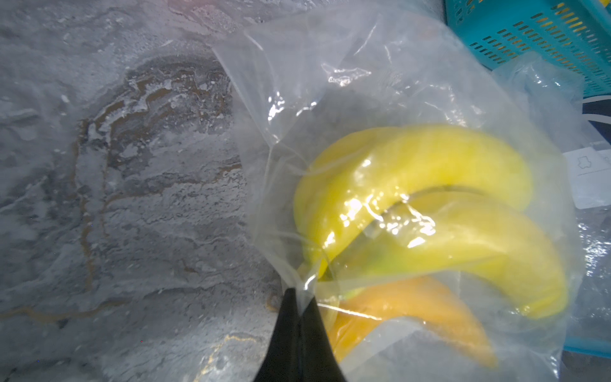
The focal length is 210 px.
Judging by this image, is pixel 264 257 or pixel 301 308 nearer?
pixel 301 308

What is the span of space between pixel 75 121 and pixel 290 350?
14.5cm

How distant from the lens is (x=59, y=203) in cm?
10.4

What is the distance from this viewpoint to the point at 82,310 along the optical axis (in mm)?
102

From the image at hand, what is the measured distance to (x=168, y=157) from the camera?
0.126 meters

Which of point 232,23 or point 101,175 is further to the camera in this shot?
point 232,23

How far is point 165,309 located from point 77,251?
5.0 cm

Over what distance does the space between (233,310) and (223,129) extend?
0.347 ft

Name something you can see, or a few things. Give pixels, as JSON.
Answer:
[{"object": "bananas", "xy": [429, 198]}]

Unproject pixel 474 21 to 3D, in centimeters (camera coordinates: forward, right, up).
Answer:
(24.0, 19.5, 16.7)

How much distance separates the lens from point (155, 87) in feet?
0.421

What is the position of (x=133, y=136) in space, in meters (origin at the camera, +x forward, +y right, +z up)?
(0.120, -0.094, 0.023)

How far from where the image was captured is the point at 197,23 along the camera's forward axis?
144 mm

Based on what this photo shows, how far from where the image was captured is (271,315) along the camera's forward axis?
0.447ft

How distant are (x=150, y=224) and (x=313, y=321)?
100mm

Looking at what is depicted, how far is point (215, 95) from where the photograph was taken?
0.467 ft

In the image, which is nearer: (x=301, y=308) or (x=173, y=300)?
(x=301, y=308)

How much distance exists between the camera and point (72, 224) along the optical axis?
0.104m
